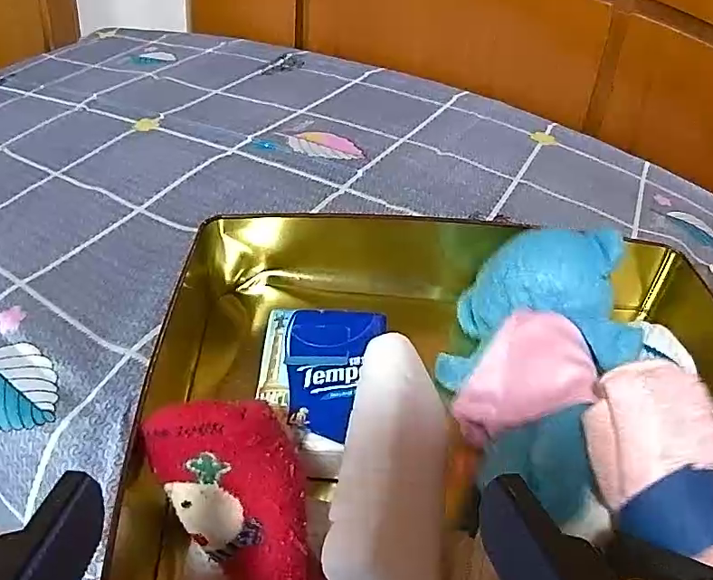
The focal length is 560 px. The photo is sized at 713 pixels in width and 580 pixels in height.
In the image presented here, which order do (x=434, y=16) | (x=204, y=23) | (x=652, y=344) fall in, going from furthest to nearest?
(x=204, y=23) → (x=434, y=16) → (x=652, y=344)

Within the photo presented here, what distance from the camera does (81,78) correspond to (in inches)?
22.38

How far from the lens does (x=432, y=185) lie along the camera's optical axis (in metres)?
0.417

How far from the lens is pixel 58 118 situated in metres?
0.481

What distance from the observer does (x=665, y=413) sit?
16.5cm

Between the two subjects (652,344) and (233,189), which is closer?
(652,344)

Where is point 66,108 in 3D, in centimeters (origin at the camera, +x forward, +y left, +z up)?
(50.1, 29.5, 19.5)

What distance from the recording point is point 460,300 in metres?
0.308

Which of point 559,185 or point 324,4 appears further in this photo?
point 324,4

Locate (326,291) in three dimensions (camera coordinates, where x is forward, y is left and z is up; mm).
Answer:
(305, 17, -1)

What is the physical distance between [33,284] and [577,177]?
1.413ft

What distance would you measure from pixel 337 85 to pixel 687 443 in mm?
502

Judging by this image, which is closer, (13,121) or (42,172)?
(42,172)

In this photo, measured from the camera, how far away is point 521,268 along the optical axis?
0.812 ft

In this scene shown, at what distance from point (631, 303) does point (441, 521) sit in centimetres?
20.3

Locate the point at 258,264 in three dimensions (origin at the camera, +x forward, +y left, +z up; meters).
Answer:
(0.294, 0.052, 0.014)

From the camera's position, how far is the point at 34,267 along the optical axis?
0.306m

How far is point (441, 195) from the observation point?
0.406 meters

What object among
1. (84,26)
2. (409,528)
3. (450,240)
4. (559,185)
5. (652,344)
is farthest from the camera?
(84,26)

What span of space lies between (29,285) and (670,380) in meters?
0.332

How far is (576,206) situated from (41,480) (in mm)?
408

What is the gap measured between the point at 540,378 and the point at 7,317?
0.278 m

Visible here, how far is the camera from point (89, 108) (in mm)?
502
